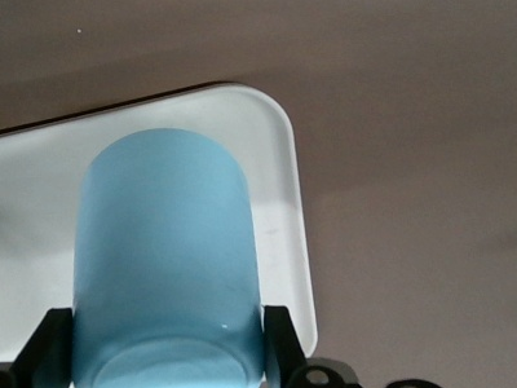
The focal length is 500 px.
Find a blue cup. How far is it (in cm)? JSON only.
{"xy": [167, 277], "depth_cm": 13.7}
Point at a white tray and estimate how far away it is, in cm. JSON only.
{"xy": [281, 173], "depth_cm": 28.0}
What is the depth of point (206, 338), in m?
0.13
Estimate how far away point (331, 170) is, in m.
0.28
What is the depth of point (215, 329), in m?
0.13
